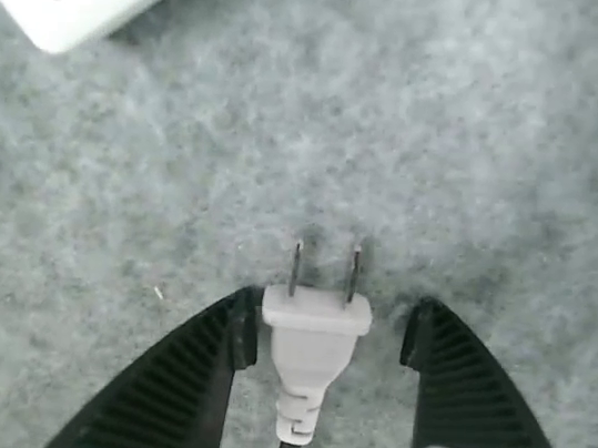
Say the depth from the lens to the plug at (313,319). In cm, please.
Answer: 10.9 centimetres
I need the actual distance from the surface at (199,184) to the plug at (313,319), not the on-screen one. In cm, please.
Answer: 3.9 centimetres
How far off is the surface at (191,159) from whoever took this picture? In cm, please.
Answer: 10.6 centimetres
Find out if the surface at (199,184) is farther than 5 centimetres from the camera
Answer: yes
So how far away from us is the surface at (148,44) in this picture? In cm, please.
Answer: 9.5 centimetres
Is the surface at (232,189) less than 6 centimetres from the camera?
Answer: no
